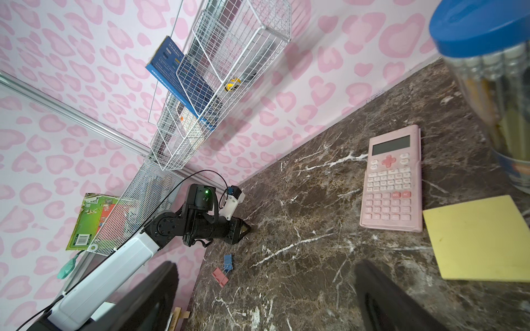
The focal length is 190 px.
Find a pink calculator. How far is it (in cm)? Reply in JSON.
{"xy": [391, 210], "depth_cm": 27.3}
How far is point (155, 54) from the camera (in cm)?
36.0
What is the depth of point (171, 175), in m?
0.805
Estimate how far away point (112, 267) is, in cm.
35.5
